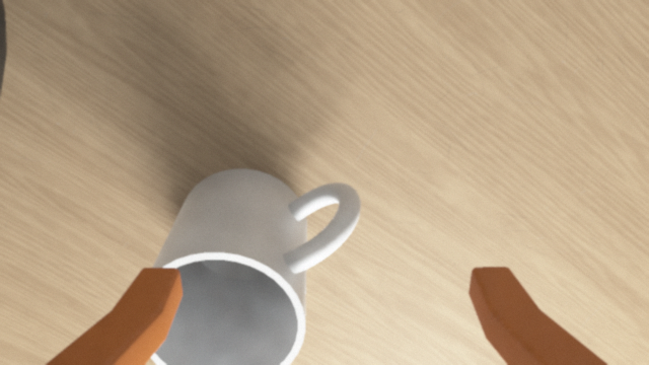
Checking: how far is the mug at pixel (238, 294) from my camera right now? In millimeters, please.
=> 299 mm.
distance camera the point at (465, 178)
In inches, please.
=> 11.5 in.
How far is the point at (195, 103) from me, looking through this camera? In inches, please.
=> 10.8 in.
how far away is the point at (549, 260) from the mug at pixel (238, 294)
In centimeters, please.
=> 17.9 cm.
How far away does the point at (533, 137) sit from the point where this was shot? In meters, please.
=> 0.284 m.
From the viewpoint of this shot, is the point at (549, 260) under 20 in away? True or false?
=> True.
